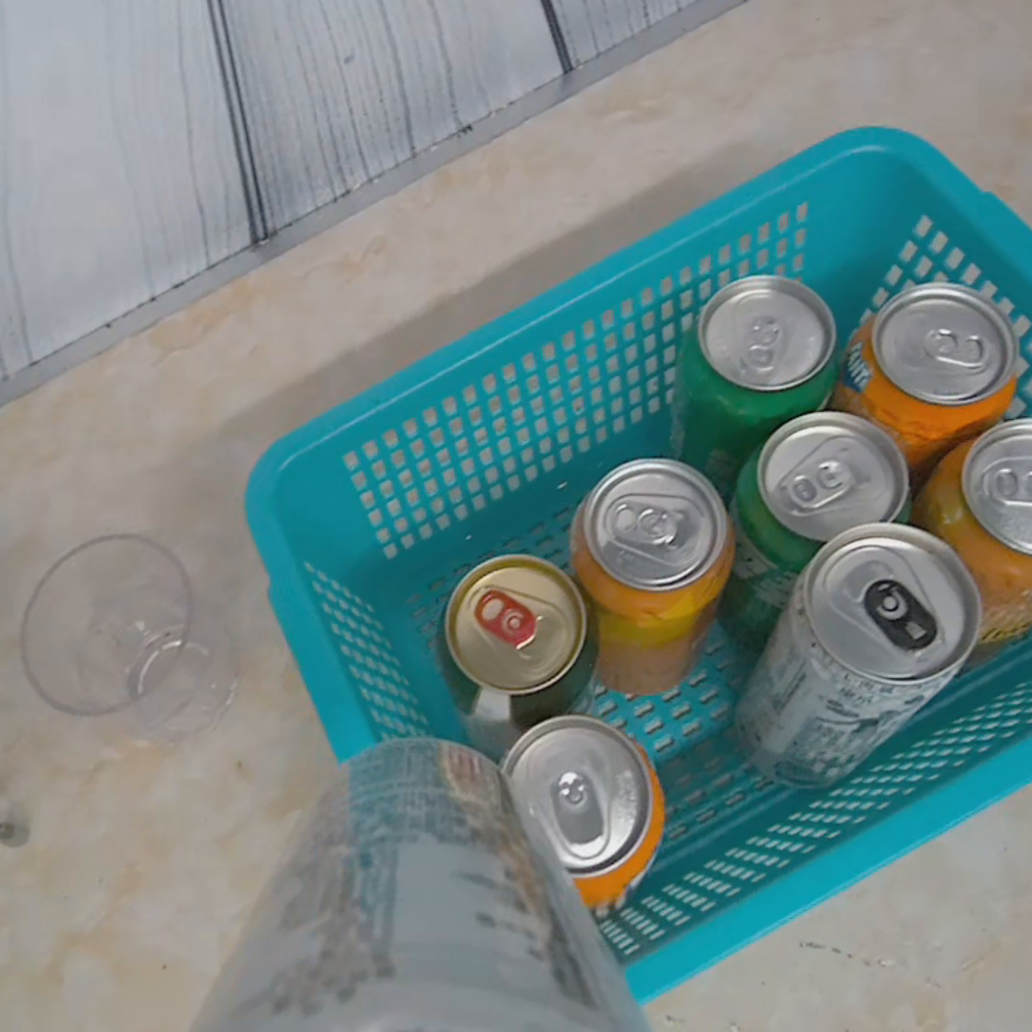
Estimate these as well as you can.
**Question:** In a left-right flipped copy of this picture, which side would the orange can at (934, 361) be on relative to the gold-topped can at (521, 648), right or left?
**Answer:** left

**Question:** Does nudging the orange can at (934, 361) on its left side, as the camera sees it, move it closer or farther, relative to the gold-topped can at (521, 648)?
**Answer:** farther

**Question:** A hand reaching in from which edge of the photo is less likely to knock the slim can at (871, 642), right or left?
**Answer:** left

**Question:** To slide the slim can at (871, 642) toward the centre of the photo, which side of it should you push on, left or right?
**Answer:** right

